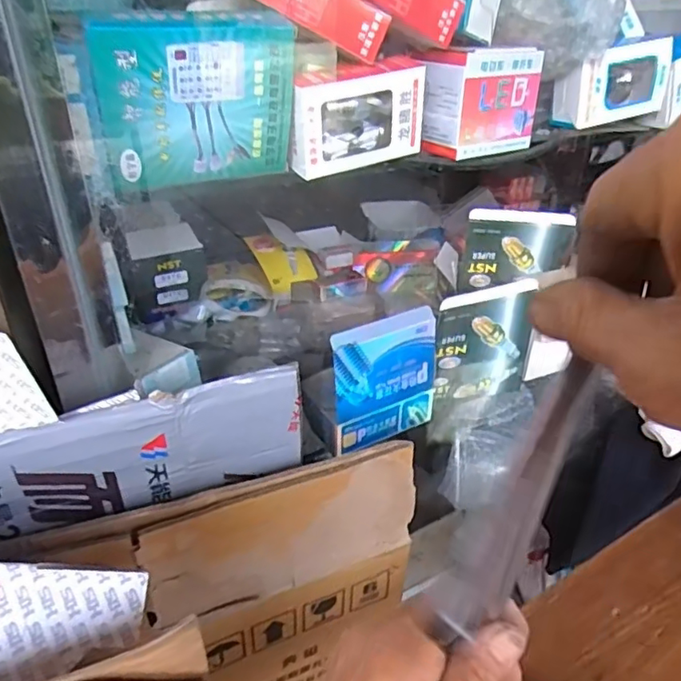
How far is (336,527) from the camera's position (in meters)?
0.51

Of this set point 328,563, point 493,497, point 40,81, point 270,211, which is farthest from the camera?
point 270,211

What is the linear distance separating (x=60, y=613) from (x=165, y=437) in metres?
0.16

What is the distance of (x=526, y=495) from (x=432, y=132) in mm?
533

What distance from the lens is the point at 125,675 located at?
0.818 feet

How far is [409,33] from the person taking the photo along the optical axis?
45.4cm

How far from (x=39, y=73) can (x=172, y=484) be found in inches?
11.83

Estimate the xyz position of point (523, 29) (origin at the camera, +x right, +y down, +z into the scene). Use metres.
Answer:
(0.174, -0.296, 0.548)

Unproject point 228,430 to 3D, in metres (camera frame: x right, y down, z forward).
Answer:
(-0.088, 0.071, 0.454)

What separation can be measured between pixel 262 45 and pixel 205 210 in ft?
3.89

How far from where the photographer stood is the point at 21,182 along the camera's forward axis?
35.4 cm

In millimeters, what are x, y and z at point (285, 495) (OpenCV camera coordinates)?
(-44, 124, 461)

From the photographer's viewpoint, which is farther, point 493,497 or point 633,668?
point 493,497

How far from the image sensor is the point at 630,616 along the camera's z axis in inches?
18.05

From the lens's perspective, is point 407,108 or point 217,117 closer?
point 217,117

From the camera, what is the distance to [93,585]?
29.7 centimetres

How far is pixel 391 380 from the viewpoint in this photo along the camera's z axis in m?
0.60

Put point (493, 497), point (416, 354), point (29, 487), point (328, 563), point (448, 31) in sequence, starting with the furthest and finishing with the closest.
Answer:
point (493, 497), point (416, 354), point (328, 563), point (448, 31), point (29, 487)

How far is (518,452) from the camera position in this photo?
82.3 cm

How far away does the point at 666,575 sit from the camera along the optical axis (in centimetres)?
49.3

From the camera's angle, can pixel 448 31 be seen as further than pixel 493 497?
No

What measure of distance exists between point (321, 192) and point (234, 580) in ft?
4.24

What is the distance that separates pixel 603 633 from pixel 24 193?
51.8 cm
